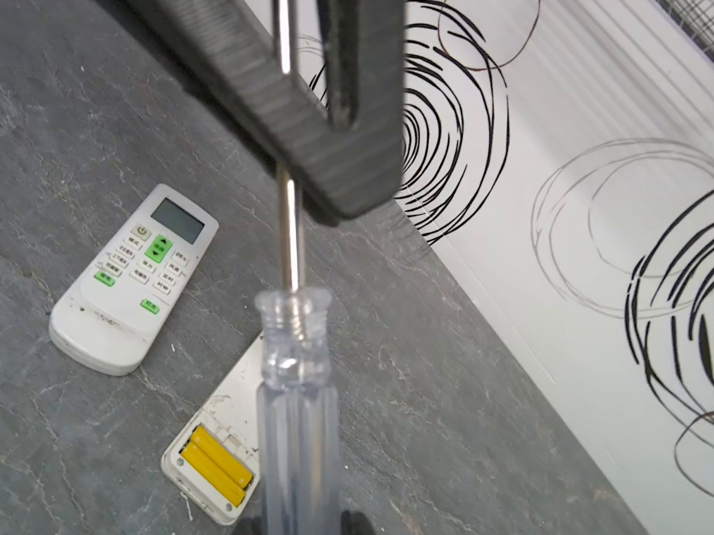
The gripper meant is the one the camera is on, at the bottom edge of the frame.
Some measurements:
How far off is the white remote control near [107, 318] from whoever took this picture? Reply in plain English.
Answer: The white remote control near [107, 318] sits about 238 mm away.
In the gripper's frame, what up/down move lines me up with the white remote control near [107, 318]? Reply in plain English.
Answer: The gripper's vertical error to the white remote control near [107, 318], expressed in its own frame, is 29 mm down.
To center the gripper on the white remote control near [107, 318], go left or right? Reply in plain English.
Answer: Left.
